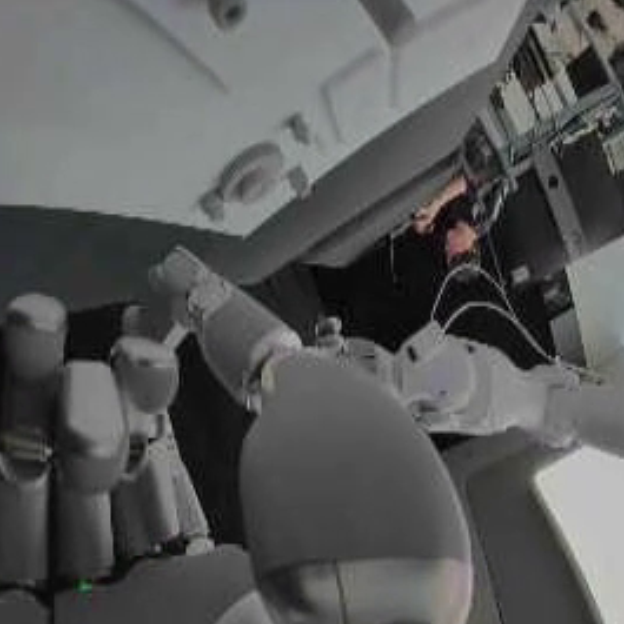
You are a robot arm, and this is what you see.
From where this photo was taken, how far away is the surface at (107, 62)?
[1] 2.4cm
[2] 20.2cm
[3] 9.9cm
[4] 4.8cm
[3]
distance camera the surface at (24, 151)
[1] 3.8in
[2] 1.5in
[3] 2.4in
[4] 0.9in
[1]
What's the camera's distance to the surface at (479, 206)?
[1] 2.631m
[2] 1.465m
[2]
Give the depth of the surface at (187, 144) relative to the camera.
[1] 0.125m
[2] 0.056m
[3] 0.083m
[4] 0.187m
[4]
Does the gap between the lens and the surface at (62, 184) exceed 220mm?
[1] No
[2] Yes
[1]
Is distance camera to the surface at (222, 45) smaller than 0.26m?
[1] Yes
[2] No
[1]
